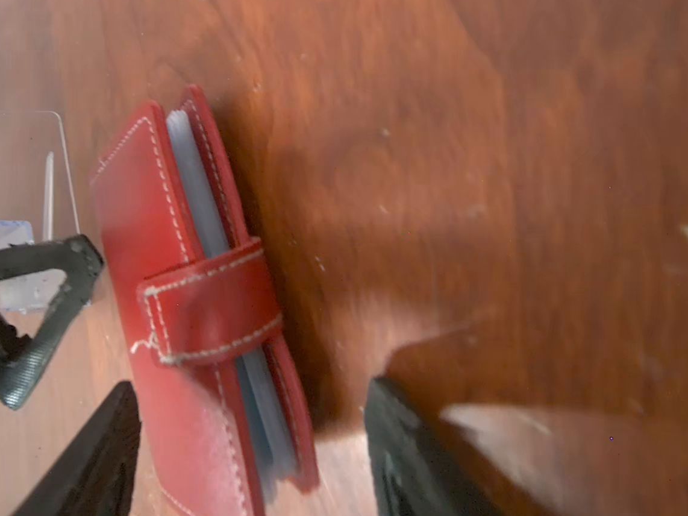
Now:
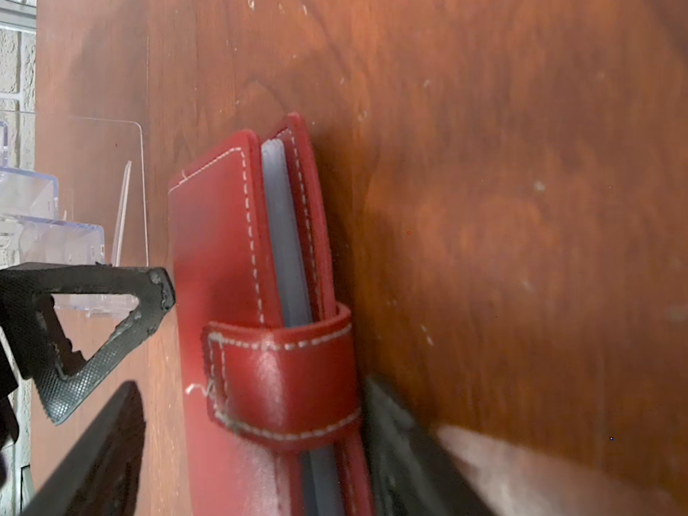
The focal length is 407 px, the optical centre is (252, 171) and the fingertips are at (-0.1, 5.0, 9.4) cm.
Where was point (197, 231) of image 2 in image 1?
[119, 202]
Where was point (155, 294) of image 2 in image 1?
[79, 263]
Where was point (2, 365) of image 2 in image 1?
out of view
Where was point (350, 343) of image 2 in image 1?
[264, 263]
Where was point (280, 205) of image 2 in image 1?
[190, 163]
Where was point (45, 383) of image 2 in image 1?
out of view
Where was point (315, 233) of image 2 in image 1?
[224, 183]
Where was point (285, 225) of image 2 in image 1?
[197, 180]
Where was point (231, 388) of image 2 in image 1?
[169, 329]
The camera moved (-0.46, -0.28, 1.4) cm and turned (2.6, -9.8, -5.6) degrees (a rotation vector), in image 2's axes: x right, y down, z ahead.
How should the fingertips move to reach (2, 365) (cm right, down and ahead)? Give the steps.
In image 1: out of view, so can't triangulate
Estimated depth ≈ 17.4 cm
Right of the camera ≈ -10.7 cm
Down from the camera ≈ 7.8 cm
From the fingertips = (right, down, depth) − fingertips = (-10.7, 7.8, 17.4) − (-0.1, 5.0, 9.4) = (-10.6, 2.8, 8.0) cm
Between the fingers? no
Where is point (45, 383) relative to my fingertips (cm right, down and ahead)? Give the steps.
In image 1: out of view, so can't triangulate
Estimated depth ≈ 17.6 cm
Right of the camera ≈ -8.9 cm
Down from the camera ≈ 8.6 cm
From the fingertips = (right, down, depth) − fingertips = (-8.9, 8.6, 17.6) − (-0.1, 5.0, 9.4) = (-8.8, 3.6, 8.2) cm
Between the fingers? no
